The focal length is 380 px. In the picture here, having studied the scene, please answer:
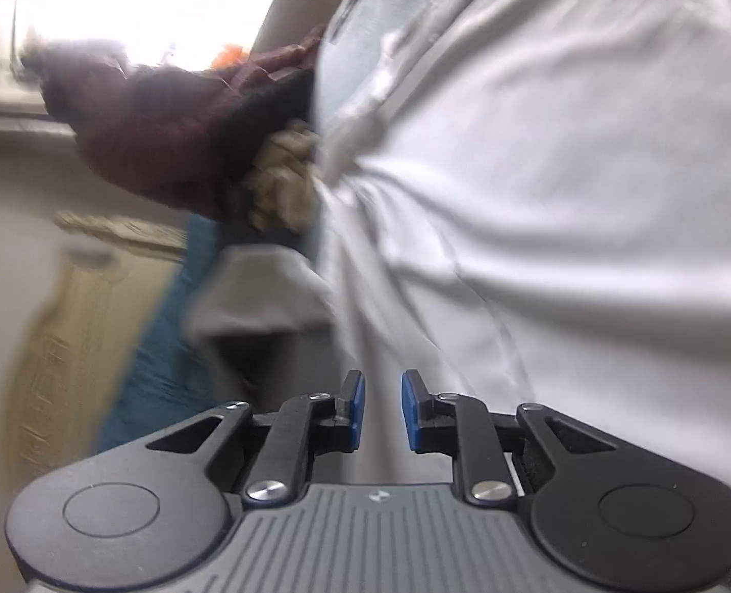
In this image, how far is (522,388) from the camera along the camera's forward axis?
0.610 feet

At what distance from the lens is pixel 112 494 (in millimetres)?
50

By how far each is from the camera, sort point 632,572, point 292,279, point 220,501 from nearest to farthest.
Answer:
point 632,572, point 220,501, point 292,279

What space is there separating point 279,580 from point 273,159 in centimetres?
63.4

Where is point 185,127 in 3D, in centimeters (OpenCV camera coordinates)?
(-36.5, -34.3, 65.8)

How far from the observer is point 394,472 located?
27.0cm

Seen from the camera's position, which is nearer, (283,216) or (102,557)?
(102,557)

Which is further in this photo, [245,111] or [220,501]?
[245,111]

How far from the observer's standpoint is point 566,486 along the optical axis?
0.177 feet

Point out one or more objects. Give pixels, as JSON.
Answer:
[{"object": "dark maroon garment", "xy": [158, 129]}, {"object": "shirt", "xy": [577, 206]}]

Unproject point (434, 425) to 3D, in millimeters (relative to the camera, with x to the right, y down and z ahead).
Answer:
(18, 34, 96)

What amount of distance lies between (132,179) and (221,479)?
85.2cm

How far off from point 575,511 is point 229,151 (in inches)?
30.55

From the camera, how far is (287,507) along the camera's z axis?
0.06 meters

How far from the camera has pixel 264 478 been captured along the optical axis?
6.2cm

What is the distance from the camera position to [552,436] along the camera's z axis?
7.2 cm

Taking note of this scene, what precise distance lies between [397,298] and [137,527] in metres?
0.26

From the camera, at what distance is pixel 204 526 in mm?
47
